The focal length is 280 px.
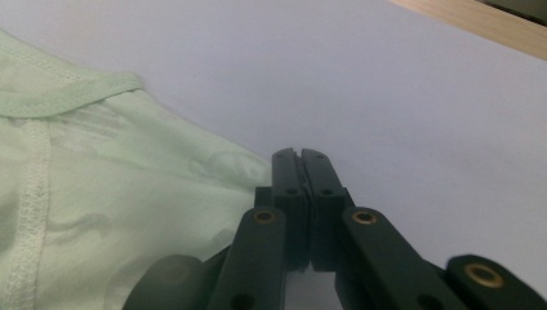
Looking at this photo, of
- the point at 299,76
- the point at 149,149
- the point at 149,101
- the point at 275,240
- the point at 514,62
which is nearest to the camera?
the point at 275,240

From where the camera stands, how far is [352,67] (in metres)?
0.17

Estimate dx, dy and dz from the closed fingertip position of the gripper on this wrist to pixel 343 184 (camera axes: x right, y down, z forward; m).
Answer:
(0.023, 0.007, 0.013)

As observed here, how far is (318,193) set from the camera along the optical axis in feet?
0.25

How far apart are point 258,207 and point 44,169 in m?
0.09

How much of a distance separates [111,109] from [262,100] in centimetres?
7.0

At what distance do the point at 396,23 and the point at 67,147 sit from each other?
209 millimetres

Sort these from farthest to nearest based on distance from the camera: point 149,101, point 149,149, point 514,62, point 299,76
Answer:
point 514,62 → point 299,76 → point 149,101 → point 149,149

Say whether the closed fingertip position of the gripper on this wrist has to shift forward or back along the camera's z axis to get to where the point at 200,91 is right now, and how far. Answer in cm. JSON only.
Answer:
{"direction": "forward", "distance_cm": 2.8}

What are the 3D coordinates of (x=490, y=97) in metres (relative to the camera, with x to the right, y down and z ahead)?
(0.132, -0.035, 0.169)

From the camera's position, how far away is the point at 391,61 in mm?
173

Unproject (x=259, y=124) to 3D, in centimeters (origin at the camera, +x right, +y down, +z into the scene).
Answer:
(-0.6, -1.4, 13.5)

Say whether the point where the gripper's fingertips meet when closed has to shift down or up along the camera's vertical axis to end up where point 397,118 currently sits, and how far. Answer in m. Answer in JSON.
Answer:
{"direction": "up", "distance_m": 0.026}

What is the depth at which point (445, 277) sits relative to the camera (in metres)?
0.06

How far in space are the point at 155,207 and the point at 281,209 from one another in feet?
0.14

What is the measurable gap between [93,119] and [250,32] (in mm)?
99

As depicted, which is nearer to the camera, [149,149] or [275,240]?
[275,240]

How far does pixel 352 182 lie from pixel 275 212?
6.5cm

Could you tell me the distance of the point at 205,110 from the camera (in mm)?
135

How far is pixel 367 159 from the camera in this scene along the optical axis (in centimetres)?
13.3

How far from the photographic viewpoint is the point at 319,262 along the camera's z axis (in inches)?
3.09

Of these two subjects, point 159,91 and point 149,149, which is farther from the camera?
point 159,91

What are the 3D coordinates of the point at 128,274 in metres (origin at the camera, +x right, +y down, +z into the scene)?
(-0.042, 0.035, 0.081)

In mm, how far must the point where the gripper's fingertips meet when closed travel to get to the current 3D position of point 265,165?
14

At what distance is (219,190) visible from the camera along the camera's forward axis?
98mm

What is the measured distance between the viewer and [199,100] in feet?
0.45

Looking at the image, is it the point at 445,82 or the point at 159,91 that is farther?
the point at 445,82
